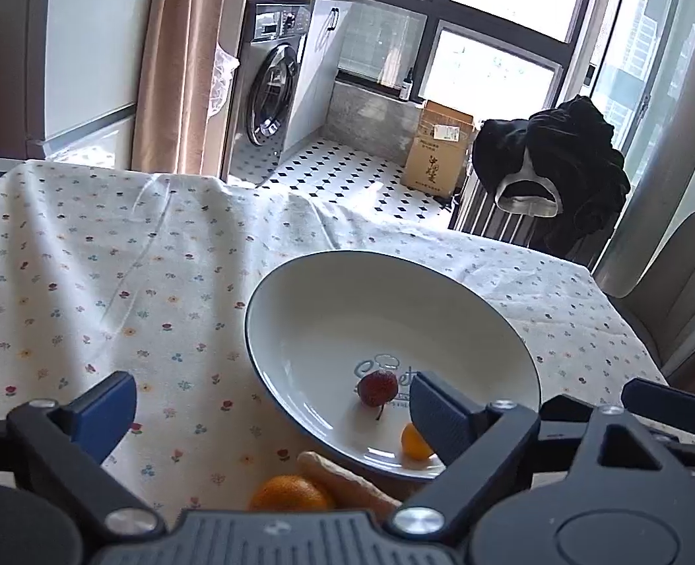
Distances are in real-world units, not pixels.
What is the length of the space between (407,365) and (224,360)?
5.21 inches

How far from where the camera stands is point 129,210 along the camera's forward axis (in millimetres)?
428

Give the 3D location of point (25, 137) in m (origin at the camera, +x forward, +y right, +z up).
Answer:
(0.798, -0.637, 0.291)

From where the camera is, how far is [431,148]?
2486mm

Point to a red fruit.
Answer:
[378,387]

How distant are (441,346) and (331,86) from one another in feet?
8.558

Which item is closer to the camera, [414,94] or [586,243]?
[586,243]

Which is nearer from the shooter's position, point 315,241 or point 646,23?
point 315,241

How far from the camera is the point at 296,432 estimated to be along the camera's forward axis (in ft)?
0.935

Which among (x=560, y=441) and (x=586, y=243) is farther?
(x=586, y=243)

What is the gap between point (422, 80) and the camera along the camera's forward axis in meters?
2.676

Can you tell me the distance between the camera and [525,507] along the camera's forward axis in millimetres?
63

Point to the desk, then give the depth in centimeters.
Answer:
(50, 284), 30.1 centimeters

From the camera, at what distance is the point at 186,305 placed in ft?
1.145

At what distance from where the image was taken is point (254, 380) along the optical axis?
30.4 centimetres

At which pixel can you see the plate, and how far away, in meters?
[479, 310], 0.389 meters

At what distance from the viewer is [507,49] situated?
2475mm

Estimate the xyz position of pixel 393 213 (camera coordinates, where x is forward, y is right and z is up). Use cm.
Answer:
(227.2, 21.8, 31.8)

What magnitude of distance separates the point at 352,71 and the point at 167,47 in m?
1.911

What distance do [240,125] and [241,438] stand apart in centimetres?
162.1
